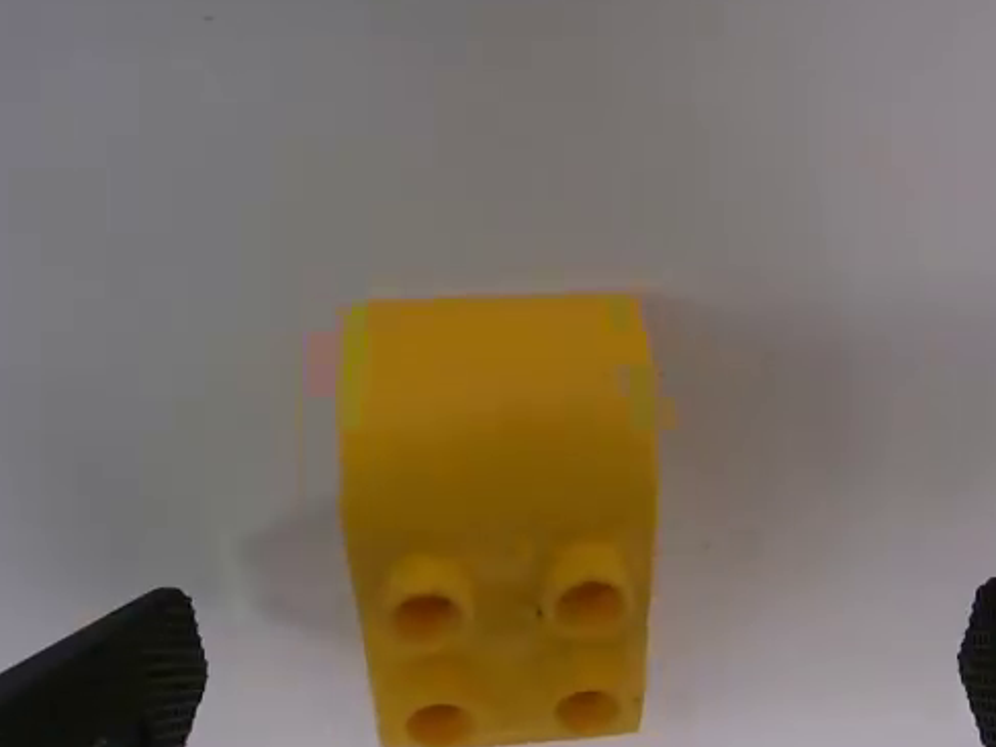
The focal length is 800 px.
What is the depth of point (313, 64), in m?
0.076
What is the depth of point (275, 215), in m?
0.083
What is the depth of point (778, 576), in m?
0.117
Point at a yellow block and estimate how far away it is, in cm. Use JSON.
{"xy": [498, 424], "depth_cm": 7.4}
